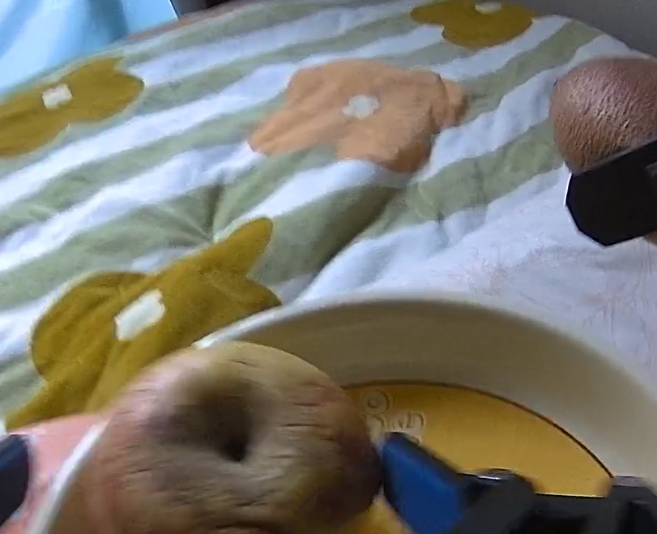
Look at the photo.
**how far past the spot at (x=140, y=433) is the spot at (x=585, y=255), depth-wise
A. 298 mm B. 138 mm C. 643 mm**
B

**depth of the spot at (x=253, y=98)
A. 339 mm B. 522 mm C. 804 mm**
C

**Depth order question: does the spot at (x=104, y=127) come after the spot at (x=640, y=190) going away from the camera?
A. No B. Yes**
B

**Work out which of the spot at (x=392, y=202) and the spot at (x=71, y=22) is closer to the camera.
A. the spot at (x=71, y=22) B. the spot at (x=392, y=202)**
B

